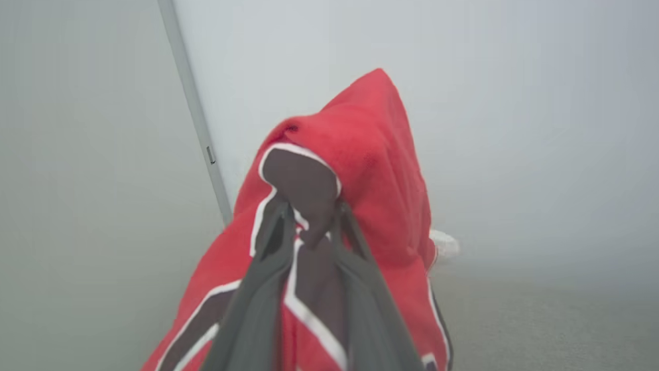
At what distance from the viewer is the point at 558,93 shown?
418 mm

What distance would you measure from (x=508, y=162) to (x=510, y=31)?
0.180m

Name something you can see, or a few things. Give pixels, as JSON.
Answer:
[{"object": "garment", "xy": [369, 156]}]

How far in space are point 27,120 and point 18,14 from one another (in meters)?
0.111

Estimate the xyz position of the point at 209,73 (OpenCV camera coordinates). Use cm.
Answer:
(-20.6, -19.2, 55.6)

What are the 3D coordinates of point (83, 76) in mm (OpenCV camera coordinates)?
(-289, -128, 374)

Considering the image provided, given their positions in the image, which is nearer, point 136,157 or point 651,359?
point 651,359

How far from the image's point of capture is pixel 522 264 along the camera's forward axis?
544 mm

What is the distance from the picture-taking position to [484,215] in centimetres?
52.6

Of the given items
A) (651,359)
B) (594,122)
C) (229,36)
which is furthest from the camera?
(229,36)

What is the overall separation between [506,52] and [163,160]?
0.506m

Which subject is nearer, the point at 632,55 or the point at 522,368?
the point at 522,368

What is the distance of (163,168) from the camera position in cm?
49.6

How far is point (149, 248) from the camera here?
1.594 feet

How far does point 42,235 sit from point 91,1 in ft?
0.911

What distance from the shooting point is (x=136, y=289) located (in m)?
0.469

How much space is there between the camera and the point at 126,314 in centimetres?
45.5

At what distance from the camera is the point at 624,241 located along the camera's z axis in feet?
1.554
